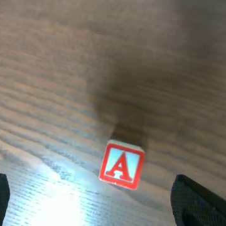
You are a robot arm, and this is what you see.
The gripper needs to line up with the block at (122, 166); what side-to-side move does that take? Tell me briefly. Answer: The left/right gap between the gripper fingers and the block at (122, 166) measures 0.027 metres right.
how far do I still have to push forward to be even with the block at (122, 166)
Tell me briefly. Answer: The axial distance from the jaws to the block at (122, 166) is 0.049 metres.
